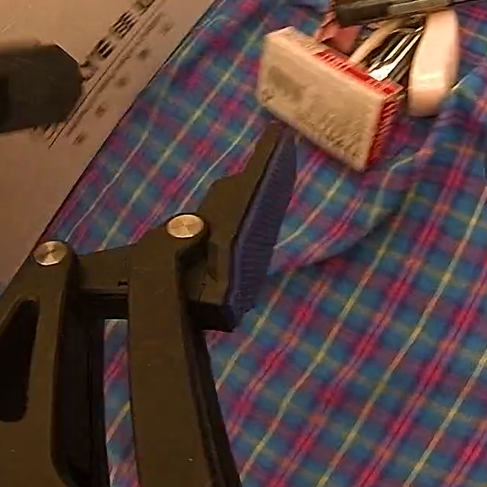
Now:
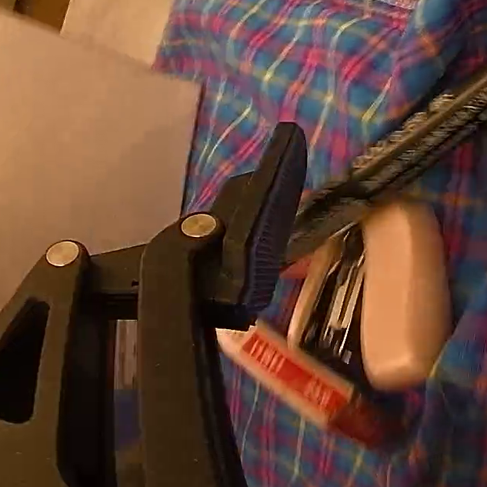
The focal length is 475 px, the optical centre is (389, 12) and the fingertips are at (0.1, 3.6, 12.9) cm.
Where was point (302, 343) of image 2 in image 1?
[364, 60]
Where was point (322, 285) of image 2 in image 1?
[389, 35]
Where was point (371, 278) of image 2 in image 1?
[426, 39]
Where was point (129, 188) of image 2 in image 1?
out of view
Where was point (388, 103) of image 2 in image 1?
out of view
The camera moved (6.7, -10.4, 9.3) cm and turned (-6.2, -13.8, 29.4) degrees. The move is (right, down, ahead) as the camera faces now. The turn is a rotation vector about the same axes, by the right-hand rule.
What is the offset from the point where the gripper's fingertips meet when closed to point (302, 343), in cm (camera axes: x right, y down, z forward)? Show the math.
Match in image 1: (364, 60)
Lens distortion: too large to triangulate
Depth by eye ≈ 11.1 cm
Right of the camera ≈ -2.5 cm
Down from the camera ≈ 9.6 cm
From the fingertips = (right, down, depth) − fingertips = (-2.5, 9.6, 11.1) − (0.1, 3.6, 12.9) = (-2.6, 6.0, -1.8) cm
Between the fingers? no
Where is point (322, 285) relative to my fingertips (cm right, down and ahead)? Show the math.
Match in image 1: (389, 35)
Lens distortion: too large to triangulate
Depth by eye ≈ 11.8 cm
Right of the camera ≈ -1.9 cm
Down from the camera ≈ 7.8 cm
From the fingertips = (right, down, depth) − fingertips = (-1.9, 7.8, 11.8) − (0.1, 3.6, 12.9) = (-2.0, 4.2, -1.1) cm
Between the fingers? no
